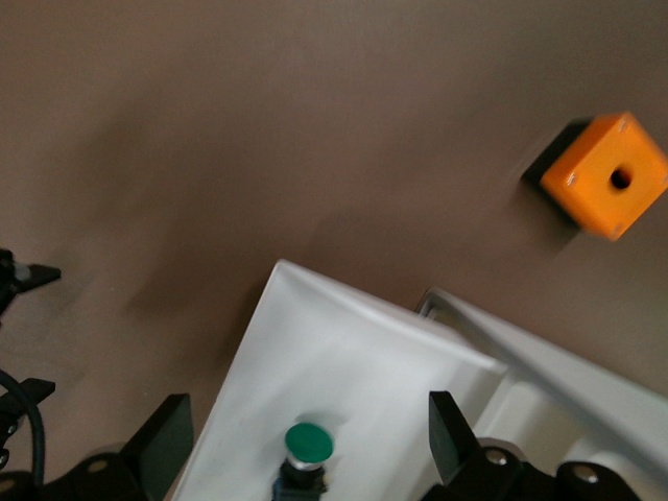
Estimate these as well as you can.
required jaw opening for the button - 1.4 inches
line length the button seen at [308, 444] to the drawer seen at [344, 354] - 2.8 inches
